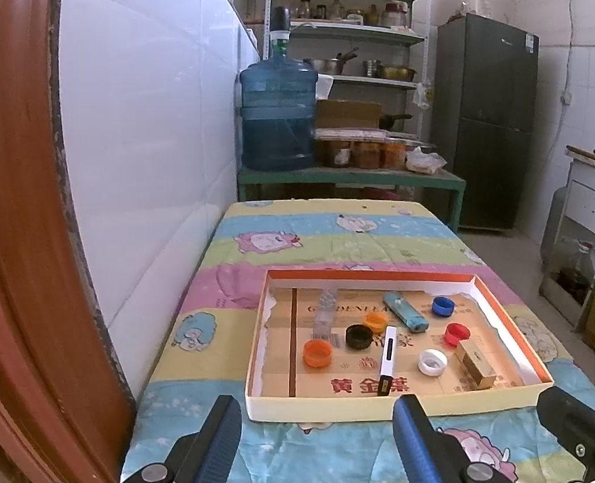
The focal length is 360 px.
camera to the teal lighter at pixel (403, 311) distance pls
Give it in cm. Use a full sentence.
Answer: The distance between the lens and the teal lighter at pixel (403, 311) is 42.0 cm.
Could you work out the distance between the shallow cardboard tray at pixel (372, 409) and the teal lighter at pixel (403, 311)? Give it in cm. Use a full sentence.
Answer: The distance from the shallow cardboard tray at pixel (372, 409) to the teal lighter at pixel (403, 311) is 17.2 cm.
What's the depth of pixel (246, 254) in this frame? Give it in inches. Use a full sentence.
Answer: Pixel (246, 254) is at a depth of 23.9 in.
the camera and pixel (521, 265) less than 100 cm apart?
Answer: No.
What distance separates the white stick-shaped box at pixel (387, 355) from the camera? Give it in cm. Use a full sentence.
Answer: The distance between the lens and the white stick-shaped box at pixel (387, 355) is 32.6 cm.
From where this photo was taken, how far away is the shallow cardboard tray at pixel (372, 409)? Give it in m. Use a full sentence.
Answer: Along the camera's viewing axis, the shallow cardboard tray at pixel (372, 409) is 0.271 m out.
